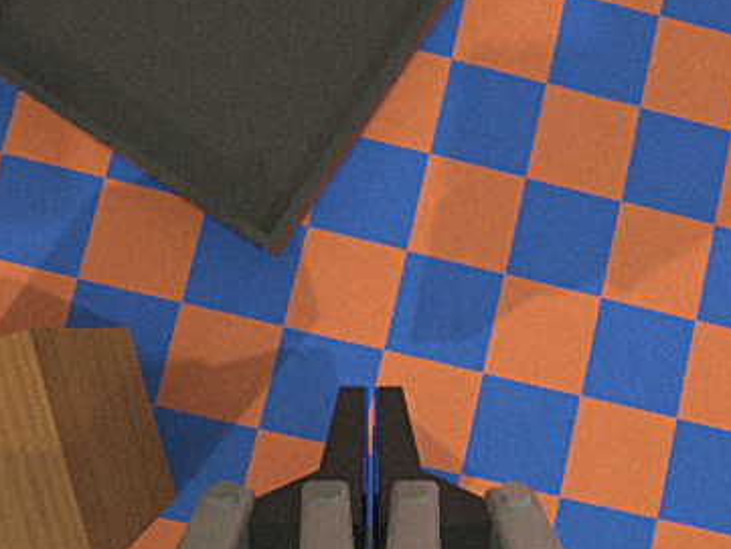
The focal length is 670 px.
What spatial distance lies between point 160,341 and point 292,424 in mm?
39

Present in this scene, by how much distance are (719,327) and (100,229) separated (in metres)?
0.161

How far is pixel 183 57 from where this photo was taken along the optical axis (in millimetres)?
171

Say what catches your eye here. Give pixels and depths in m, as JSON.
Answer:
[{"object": "tray", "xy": [211, 25], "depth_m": 0.172}, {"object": "block", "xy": [5, 477], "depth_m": 0.113}]

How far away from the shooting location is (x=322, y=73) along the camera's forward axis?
17.2 cm

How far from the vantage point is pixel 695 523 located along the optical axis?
0.170 metres

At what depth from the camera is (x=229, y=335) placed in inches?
6.65

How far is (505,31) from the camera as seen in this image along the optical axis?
0.178m

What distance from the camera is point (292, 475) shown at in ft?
0.548

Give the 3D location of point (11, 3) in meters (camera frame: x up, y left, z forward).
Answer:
(0.067, 0.088, 0.170)

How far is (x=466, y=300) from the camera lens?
0.564 feet

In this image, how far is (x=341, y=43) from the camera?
0.566 ft

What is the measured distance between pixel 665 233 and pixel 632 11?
61mm

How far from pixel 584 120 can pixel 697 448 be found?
90mm

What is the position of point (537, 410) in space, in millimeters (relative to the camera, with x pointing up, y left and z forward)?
(-35, -44, 171)
